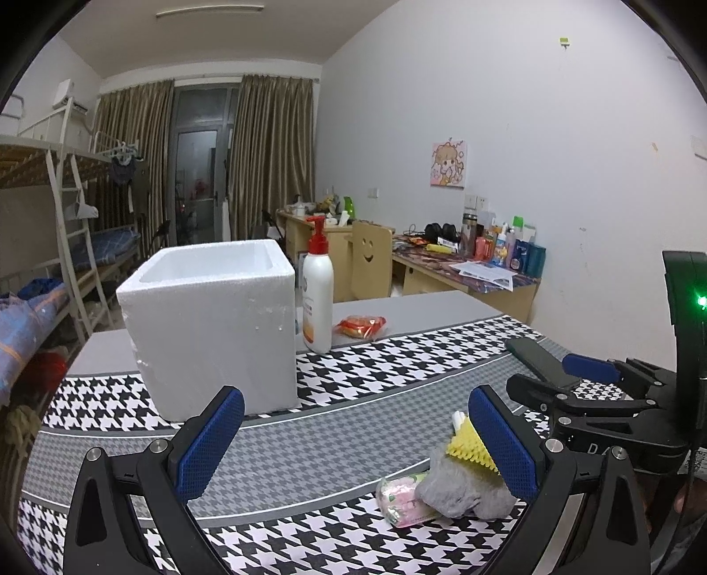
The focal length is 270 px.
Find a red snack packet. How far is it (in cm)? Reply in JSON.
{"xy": [360, 326], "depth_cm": 45.4}
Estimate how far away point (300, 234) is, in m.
2.606
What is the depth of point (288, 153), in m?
3.276
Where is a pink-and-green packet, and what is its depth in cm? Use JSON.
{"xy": [404, 500], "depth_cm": 17.6}
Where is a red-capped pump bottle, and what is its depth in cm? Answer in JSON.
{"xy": [317, 288], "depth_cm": 36.6}
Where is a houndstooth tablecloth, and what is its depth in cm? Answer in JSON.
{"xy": [397, 358], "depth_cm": 41.1}
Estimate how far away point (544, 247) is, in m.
1.024
